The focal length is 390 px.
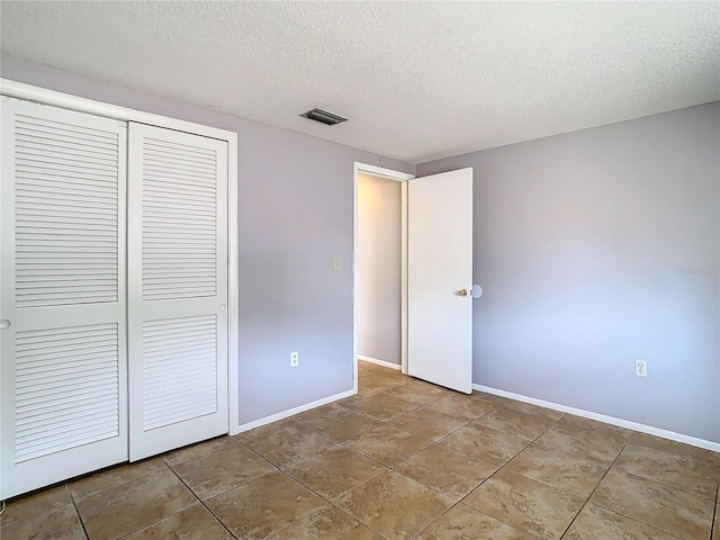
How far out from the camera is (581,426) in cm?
288

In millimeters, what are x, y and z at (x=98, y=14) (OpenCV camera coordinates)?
(-1078, -1055, 1624)

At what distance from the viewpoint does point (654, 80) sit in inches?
86.7

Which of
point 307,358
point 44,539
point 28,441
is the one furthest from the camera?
point 307,358

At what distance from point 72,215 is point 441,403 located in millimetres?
2945

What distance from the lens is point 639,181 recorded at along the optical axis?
279 cm

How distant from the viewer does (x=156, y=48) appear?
1.88m

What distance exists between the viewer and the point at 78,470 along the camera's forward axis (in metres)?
2.16

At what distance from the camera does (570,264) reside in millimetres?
3131

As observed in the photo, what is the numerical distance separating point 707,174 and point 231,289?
3.21 m

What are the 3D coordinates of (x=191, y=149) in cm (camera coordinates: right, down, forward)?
(-108, -78, 253)

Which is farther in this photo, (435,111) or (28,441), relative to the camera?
(435,111)

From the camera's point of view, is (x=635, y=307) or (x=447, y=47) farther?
(x=635, y=307)

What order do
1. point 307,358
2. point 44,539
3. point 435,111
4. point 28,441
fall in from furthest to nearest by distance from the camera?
point 307,358, point 435,111, point 28,441, point 44,539

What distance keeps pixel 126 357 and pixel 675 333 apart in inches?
138

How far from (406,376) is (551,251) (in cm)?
190

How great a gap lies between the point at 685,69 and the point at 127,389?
3547mm

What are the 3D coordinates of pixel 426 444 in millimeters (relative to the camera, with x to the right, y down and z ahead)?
(441, 1154, 2598)

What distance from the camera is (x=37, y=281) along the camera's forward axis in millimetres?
2039

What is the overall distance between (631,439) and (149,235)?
3.42 metres

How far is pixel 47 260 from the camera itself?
206 centimetres

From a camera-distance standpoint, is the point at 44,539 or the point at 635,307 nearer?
the point at 44,539

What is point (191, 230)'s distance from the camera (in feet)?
8.35
